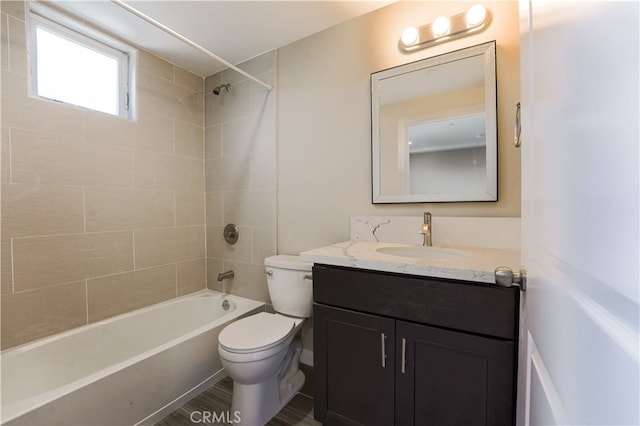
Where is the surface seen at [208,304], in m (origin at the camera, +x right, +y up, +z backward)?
(-0.97, -0.80, -2.45)

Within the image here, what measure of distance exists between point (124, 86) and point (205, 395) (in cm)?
228

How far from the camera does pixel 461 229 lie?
1532 mm

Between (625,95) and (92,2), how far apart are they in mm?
2458

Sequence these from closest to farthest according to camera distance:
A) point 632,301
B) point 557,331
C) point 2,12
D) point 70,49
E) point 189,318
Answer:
point 632,301 < point 557,331 < point 2,12 < point 70,49 < point 189,318

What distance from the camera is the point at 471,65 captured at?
59.6 inches

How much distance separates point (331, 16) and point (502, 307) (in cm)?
193

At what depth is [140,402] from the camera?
1485 mm

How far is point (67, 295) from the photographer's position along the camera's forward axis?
177cm

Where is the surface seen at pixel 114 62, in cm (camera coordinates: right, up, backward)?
(-153, 112, -210)

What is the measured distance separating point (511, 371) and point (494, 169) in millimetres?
949

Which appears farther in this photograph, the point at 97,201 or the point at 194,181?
the point at 194,181

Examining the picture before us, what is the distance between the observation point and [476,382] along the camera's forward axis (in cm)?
104

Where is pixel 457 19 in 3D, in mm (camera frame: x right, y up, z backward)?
(749, 1054, -1530)

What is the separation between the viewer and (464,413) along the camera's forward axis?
3.49 ft

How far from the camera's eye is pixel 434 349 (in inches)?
44.0

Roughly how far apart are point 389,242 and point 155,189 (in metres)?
1.86

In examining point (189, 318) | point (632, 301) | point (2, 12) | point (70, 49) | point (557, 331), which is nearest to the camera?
point (632, 301)

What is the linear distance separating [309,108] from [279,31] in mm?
564

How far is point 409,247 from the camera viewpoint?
5.18ft

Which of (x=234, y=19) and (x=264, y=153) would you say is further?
(x=264, y=153)

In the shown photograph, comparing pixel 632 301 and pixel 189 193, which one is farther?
pixel 189 193

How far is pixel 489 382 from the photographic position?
1020mm
